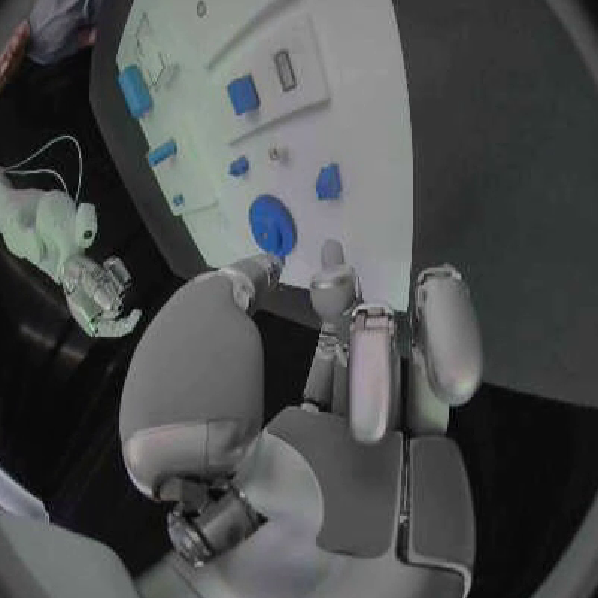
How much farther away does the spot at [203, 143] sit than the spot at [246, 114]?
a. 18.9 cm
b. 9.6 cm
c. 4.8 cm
c. 4.8 cm
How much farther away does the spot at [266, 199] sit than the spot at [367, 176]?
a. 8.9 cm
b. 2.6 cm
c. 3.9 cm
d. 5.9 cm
d. 5.9 cm
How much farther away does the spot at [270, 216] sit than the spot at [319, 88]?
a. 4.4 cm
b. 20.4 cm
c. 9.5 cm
c. 9.5 cm
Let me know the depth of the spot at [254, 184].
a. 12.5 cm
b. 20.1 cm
b. 20.1 cm
